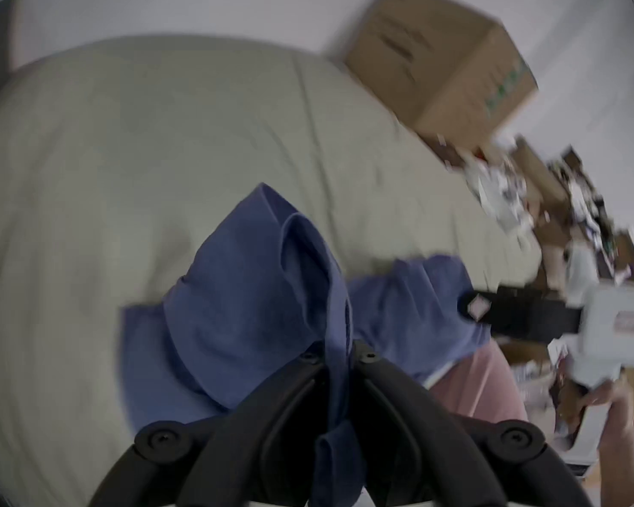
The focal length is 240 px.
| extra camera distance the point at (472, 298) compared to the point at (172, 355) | 3 cm |
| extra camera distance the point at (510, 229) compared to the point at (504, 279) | 13 cm |
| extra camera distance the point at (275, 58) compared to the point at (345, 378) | 54 cm |
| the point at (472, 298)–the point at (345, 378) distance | 18 cm |
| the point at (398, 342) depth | 23 cm |
